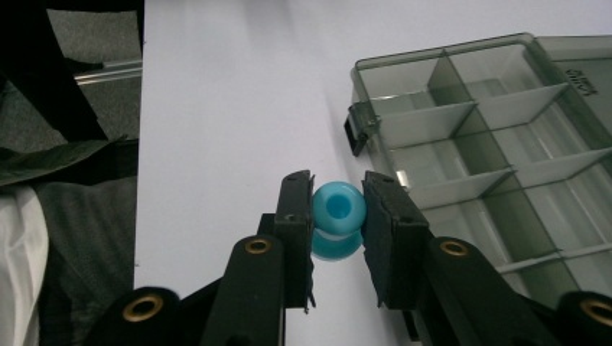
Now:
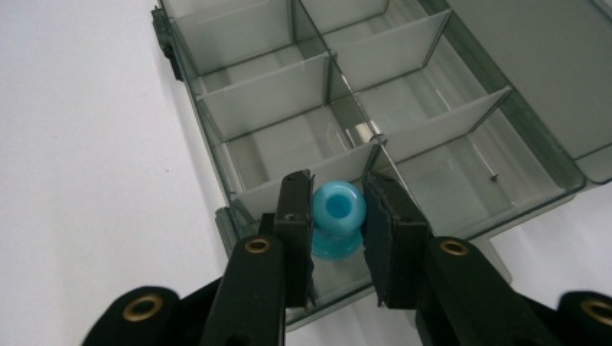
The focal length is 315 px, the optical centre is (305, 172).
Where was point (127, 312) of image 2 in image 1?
on the gripper
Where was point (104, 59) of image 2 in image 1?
[287, 124]
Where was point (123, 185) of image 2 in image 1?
hidden
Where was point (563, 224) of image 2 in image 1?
out of view
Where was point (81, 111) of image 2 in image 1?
[269, 166]
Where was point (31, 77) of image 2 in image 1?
[229, 130]
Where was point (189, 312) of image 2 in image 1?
on the gripper
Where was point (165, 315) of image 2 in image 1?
on the gripper
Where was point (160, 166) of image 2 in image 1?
hidden
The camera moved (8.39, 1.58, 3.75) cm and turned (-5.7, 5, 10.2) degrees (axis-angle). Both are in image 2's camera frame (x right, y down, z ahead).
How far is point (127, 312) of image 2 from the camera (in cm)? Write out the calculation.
Same point in image 1: it moves with the camera, so can't triangulate
Estimated depth ≈ 5.4 cm
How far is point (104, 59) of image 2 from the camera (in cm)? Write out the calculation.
Same point in image 1: (287, 124)
Lens distortion: small
Without the rotation = (287, 124) rotated by (5.7, -5, -10.2) degrees = (247, 97)
Disparity in x = 247 - 104 = 143 px
Pixels from centre = 247 - 305 = -58 px
Depth = (focal length * move right - pixels from centre * move ahead) / disparity = (315 * 8.39 - (-58) * 3.75) / 143 = (2642.85 - (-217.5)) / 143 = 2860.35 / 143 = 20.0 cm
